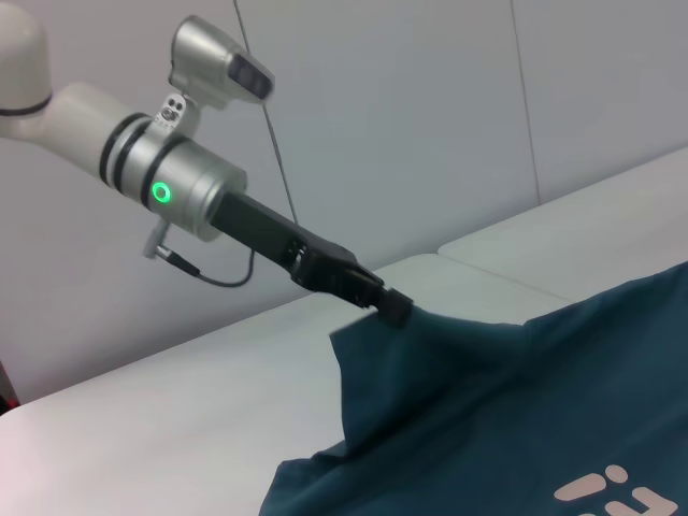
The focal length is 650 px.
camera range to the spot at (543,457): 17.8in.
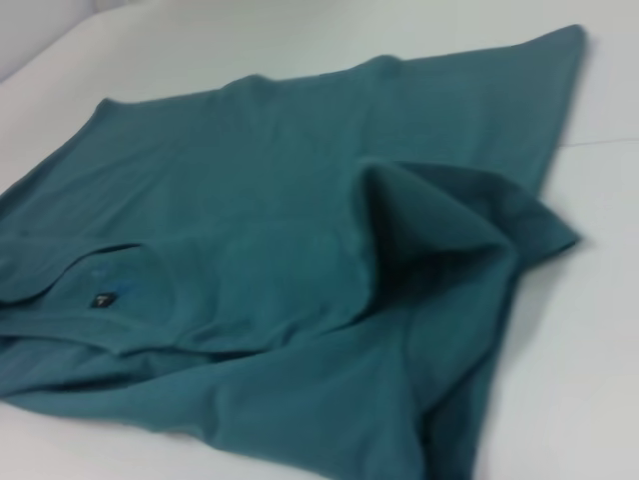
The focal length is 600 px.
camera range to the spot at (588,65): 17.5in.
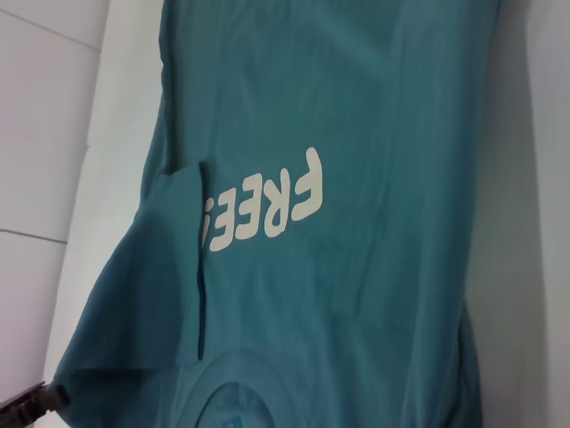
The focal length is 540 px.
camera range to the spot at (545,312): 8.8in.
